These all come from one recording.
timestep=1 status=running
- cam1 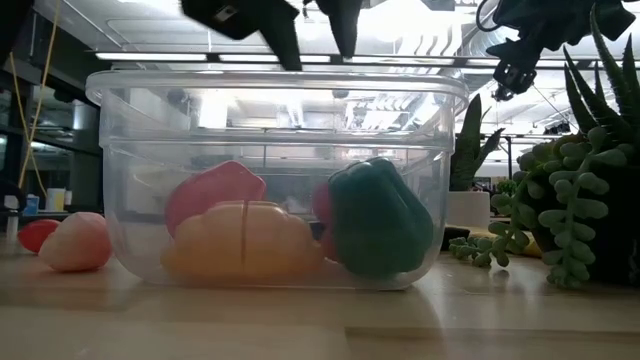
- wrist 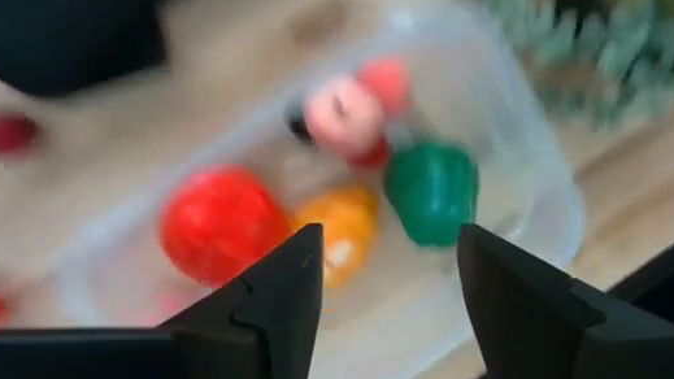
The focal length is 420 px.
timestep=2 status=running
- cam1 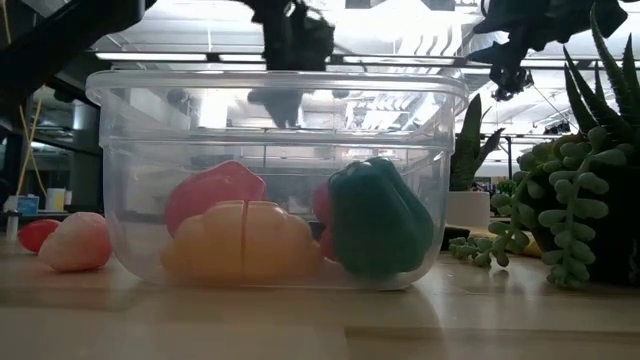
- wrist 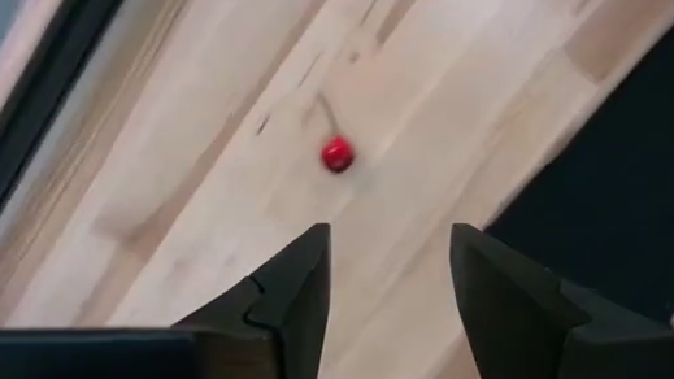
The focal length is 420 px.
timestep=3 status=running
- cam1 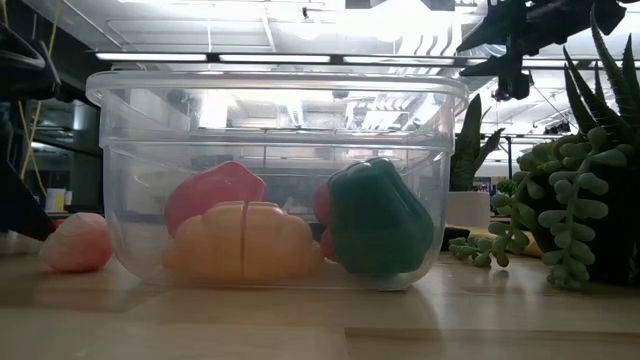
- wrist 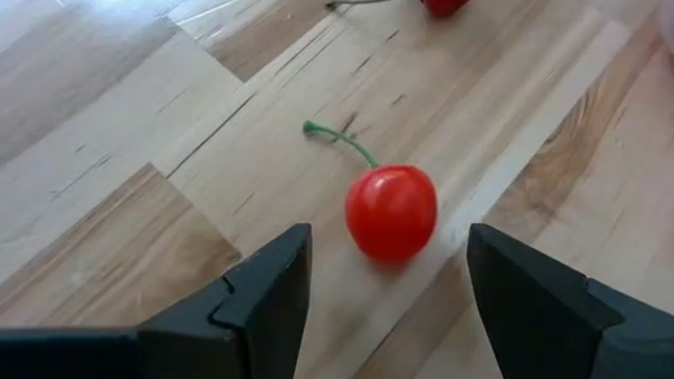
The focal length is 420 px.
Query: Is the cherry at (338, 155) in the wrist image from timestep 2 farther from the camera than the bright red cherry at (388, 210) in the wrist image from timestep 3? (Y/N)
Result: Y
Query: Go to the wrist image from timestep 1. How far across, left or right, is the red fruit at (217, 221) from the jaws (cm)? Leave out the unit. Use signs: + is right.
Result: -6.9
